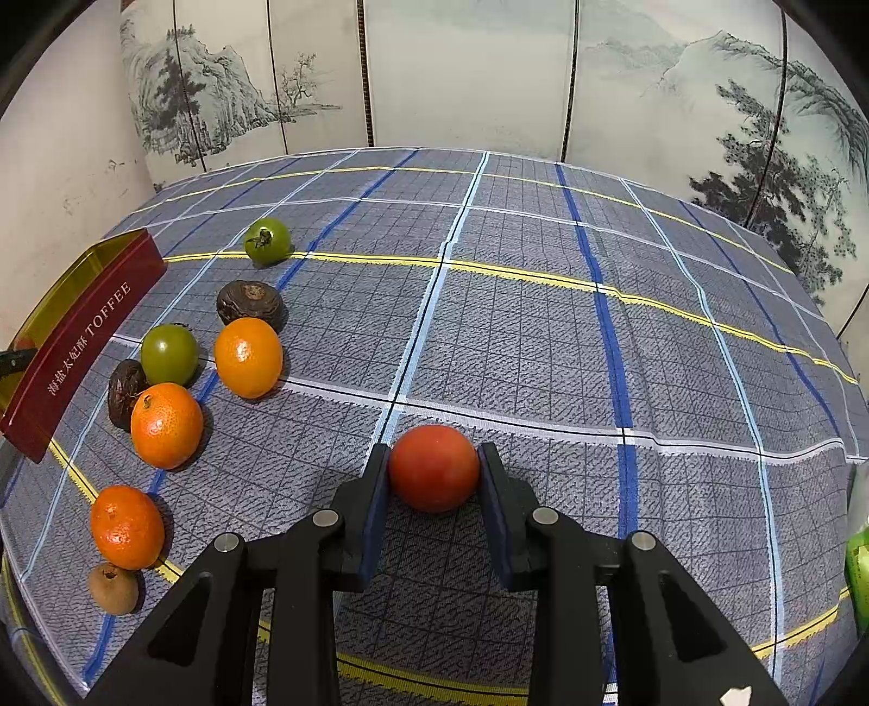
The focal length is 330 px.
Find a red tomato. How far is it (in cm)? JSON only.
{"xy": [433, 461], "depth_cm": 10.2}
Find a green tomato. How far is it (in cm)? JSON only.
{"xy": [266, 239], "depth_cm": 20.5}
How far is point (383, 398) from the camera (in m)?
0.149
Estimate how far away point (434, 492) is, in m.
0.101
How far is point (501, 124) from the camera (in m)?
0.627
